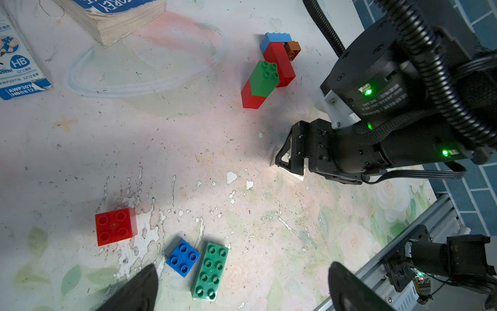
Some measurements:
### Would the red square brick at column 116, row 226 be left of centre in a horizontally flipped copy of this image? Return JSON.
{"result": "no"}

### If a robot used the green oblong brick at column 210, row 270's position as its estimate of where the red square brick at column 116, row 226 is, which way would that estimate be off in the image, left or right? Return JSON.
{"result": "right"}

